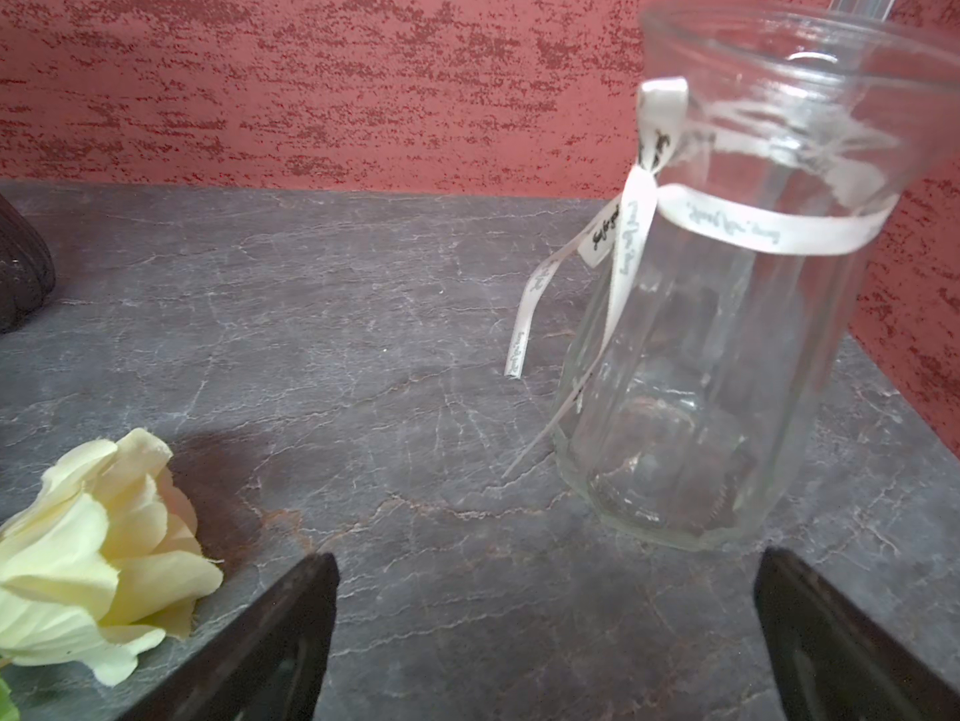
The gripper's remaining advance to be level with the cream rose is 0.021 m.
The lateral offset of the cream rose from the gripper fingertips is 0.130 m left.
